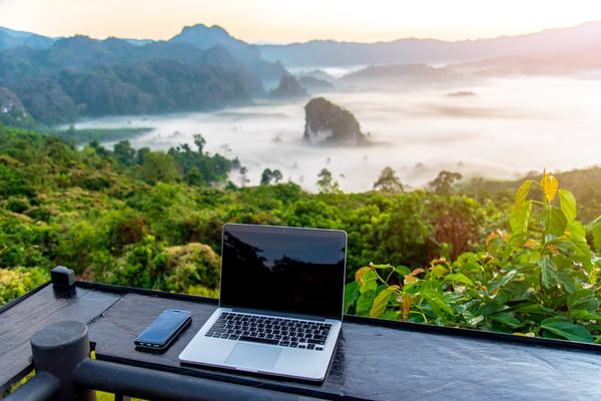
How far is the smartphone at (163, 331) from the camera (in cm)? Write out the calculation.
Edges: (142, 351), (184, 310)
True size across the view ≈ 10.8 cm
Size in the image = √((184 - 142)² + (351 - 310)²) = 59 px
Focal length ≈ 440 px
Distance from the camera = focal length · true size / size in the image = 440 · 10.8 / 59 = 80.5 cm
